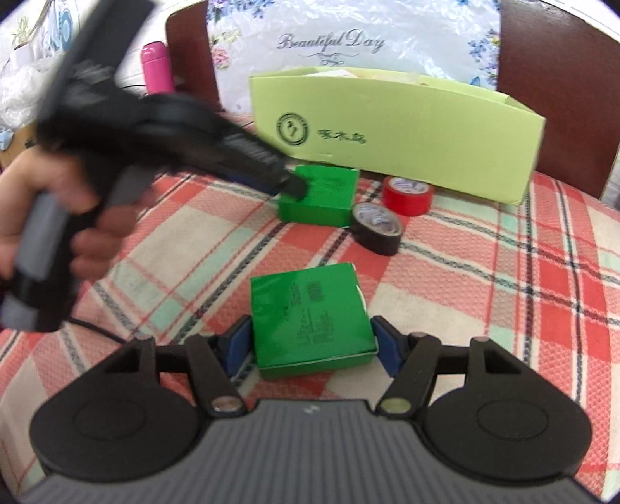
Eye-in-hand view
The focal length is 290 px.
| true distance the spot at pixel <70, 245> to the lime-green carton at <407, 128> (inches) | 9.9 |
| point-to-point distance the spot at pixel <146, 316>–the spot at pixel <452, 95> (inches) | 11.1 |
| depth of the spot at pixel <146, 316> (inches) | 6.8 |
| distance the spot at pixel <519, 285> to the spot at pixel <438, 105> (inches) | 6.1 |
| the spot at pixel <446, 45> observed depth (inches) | 10.5 |
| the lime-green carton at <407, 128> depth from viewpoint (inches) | 8.7 |
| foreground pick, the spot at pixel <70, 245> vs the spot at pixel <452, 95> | spot at pixel <70, 245> |
